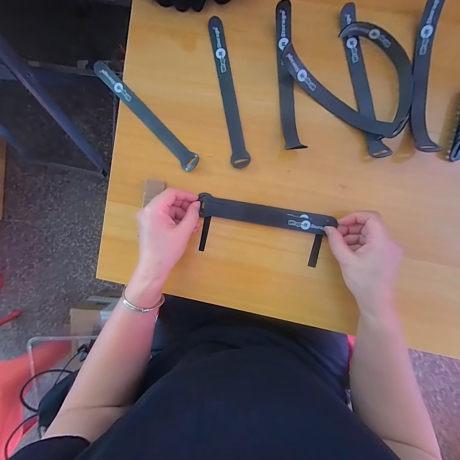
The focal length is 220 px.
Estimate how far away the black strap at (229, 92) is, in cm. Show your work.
Edge pixels: (216, 15), (241, 167)
Real span ≈ 21.7 cm
Apparent span = √((241 - 216)² + (167 - 15)²) = 154 px
Depth = focal length × real span / apparent span = 220 × 21.7 / 154 = 31.0 cm
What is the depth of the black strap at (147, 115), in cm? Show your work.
Edge pixels: (93, 65), (195, 166)
Real span ≈ 20.9 cm
Apparent span = √((195 - 93)² + (166 - 65)²) = 144 px
Depth = focal length × real span / apparent span = 220 × 20.9 / 144 = 31.9 cm
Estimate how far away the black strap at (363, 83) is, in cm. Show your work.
Edge pixels: (344, 4), (382, 158)
Real span ≈ 21.4 cm
Apparent span = √((382 - 344)² + (158 - 4)²) = 159 px
Depth = focal length × real span / apparent span = 220 × 21.4 / 159 = 29.6 cm
